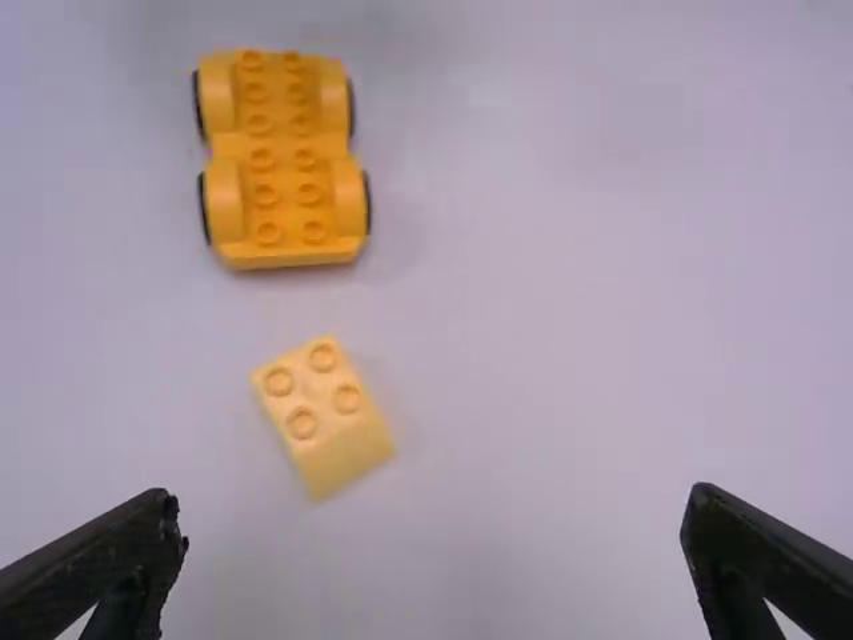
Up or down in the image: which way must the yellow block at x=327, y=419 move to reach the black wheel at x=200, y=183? up
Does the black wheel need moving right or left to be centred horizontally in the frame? right
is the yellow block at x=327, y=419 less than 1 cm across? no
